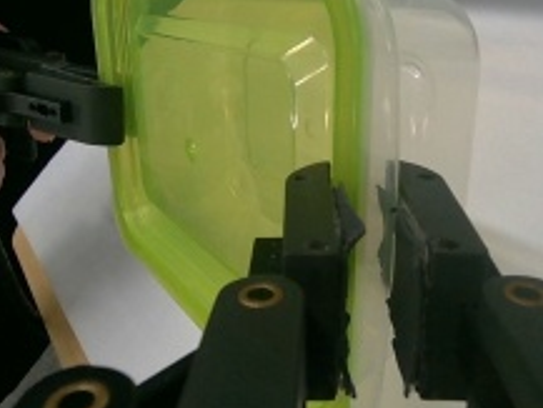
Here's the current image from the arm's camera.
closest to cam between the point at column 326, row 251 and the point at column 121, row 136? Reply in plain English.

It's the point at column 326, row 251.

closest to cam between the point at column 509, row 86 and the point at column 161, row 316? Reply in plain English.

It's the point at column 509, row 86.

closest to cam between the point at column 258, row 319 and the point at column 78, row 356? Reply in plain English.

It's the point at column 258, row 319.

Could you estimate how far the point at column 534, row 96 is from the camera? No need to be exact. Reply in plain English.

20cm from the camera.

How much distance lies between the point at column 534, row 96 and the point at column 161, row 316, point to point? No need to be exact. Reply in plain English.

Roughly 21cm.

